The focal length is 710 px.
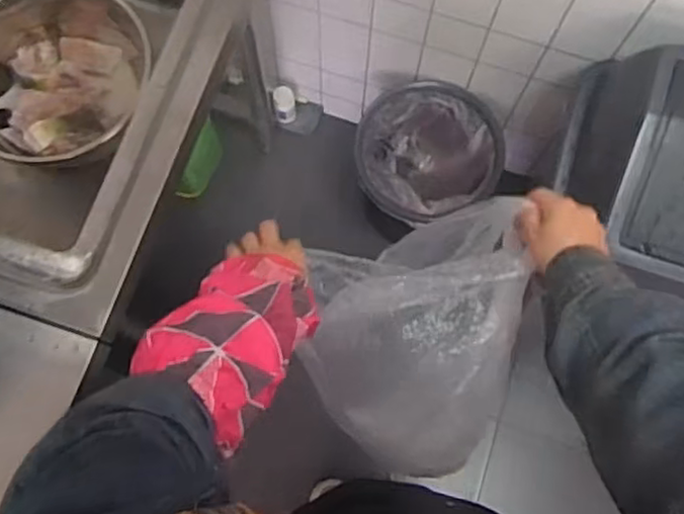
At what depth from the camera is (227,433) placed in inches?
20.60

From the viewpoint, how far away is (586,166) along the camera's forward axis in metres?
1.096

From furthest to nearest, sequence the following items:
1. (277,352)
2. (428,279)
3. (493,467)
(493,467) → (428,279) → (277,352)

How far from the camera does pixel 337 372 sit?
0.741m

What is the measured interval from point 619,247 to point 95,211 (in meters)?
0.685

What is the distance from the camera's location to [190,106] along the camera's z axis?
2.740 feet

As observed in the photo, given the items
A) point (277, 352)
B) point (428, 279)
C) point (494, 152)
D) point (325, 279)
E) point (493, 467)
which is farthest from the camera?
point (493, 467)

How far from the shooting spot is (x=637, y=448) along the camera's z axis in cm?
47.7

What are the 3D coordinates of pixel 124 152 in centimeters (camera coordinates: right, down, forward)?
(-24.8, -12.0, 80.9)

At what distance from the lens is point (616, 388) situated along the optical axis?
0.510 meters

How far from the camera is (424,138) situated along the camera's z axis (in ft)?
4.990

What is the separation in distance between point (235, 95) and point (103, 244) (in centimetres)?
93.4

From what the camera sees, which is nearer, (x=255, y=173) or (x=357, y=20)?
(x=357, y=20)

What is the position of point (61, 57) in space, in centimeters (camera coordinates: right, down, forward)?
(-42.9, -30.5, 108.1)

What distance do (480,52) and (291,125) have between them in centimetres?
56.4

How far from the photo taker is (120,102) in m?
1.098

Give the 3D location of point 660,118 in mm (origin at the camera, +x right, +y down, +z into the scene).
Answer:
(429, -186, 955)

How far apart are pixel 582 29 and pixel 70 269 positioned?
33.97 inches

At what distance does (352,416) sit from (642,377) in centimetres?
37.6

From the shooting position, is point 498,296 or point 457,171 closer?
point 498,296

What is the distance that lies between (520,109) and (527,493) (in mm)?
835

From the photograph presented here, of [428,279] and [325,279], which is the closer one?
[428,279]

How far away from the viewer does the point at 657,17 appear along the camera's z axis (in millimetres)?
1056
